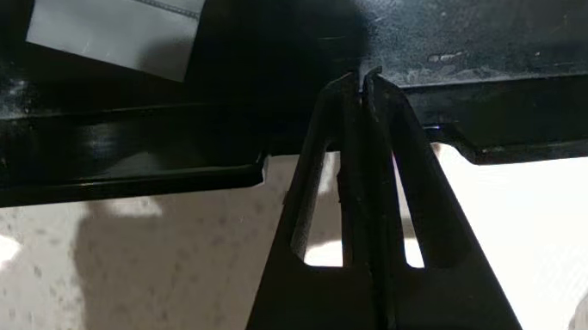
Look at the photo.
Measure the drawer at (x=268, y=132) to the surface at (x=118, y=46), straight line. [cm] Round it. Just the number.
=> 5
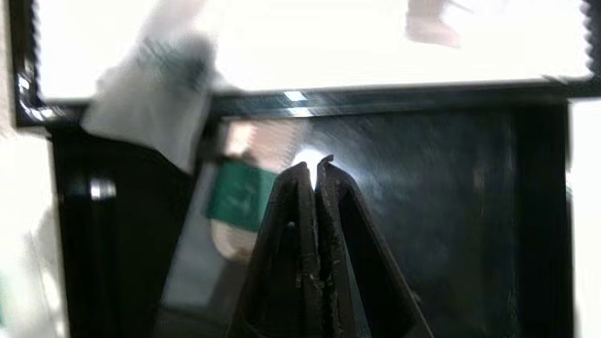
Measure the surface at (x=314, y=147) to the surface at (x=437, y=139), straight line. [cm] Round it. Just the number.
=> 6
